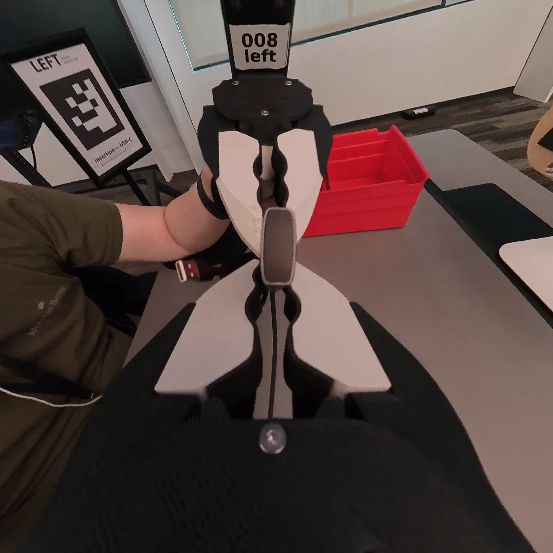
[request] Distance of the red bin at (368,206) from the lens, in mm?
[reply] 392mm, roughly.
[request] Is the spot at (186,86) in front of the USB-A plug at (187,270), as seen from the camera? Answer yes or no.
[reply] no
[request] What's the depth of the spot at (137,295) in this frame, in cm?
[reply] 60.1cm.
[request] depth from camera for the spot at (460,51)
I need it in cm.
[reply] It's about 216.7cm away.
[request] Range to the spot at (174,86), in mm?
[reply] Depth: 2137mm.
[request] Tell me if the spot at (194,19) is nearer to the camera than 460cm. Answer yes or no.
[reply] yes
